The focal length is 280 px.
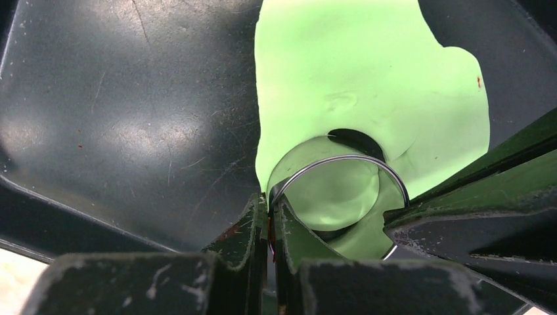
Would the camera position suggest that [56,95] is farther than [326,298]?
Yes

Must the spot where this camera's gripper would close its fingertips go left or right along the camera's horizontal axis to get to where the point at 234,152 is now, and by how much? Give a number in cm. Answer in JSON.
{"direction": "left", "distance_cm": 2.0}

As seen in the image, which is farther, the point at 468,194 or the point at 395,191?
the point at 395,191

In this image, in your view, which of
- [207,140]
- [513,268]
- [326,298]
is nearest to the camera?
[326,298]

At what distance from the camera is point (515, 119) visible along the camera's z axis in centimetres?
15.8

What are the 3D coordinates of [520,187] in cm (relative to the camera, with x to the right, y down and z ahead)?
(6.5, 0.8, 7.6)

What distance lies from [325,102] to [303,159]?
3.0 centimetres

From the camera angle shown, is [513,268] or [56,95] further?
[56,95]

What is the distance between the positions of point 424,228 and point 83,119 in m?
0.163

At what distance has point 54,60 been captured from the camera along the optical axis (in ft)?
0.412

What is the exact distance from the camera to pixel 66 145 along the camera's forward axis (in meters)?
0.141

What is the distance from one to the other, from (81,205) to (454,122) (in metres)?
0.208

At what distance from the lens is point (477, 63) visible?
141 mm

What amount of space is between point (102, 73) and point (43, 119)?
39 millimetres

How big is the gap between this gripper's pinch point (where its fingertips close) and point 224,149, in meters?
0.035

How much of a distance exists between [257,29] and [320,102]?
45 millimetres

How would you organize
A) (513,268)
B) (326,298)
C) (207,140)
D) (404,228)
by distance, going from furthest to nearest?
(207,140), (404,228), (513,268), (326,298)

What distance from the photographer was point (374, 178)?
6.31 inches

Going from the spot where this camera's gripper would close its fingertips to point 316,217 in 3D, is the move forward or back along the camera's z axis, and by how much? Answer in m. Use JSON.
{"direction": "forward", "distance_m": 0.018}

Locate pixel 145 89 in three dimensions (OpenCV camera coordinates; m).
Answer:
(-0.063, -0.033, 0.134)

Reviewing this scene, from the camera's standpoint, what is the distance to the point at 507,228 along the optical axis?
0.086 metres

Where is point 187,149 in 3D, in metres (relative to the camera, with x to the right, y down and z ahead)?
(-0.047, -0.005, 0.148)

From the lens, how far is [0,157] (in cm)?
14.0

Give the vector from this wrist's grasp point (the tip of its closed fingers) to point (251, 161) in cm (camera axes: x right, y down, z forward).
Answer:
(-1.1, -2.0, 0.4)

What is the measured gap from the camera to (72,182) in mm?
149

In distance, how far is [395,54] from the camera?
0.135 metres

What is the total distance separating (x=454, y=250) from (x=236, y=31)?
130mm
